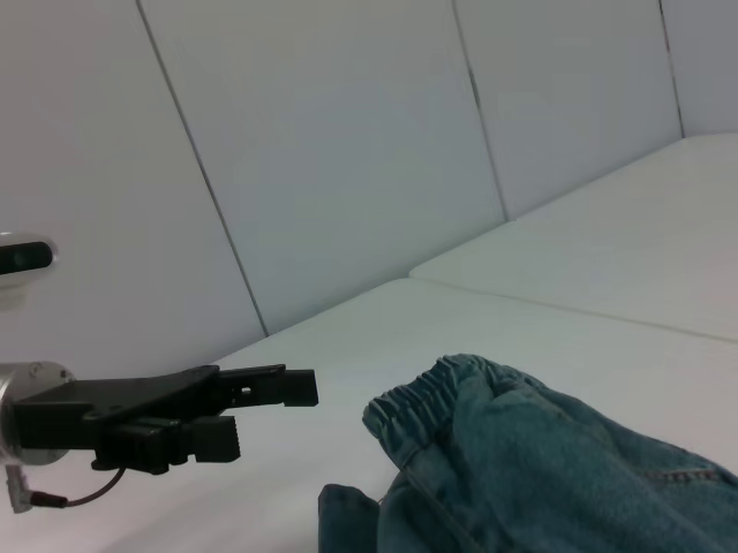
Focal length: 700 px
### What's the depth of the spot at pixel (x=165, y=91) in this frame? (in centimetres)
roughly 77.2 cm

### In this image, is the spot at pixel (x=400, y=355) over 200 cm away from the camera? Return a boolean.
false

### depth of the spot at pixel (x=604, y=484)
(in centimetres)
roughly 31.9 cm

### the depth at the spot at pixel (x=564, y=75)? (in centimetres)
roughly 101.6 cm

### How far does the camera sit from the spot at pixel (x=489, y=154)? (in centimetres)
roughly 98.1 cm

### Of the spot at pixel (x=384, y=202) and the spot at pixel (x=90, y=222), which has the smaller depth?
the spot at pixel (x=90, y=222)

